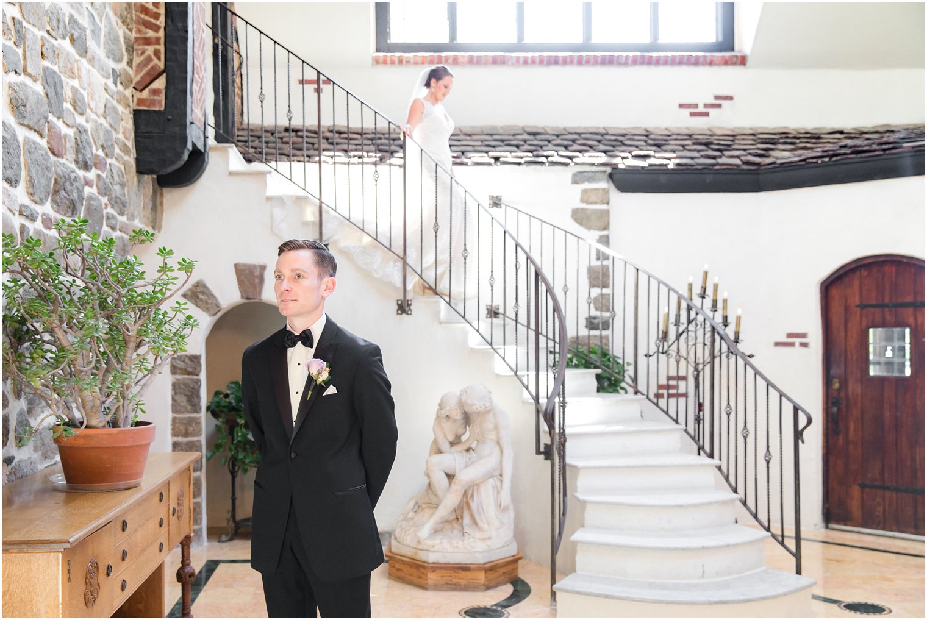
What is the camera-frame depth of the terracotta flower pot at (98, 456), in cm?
278.9
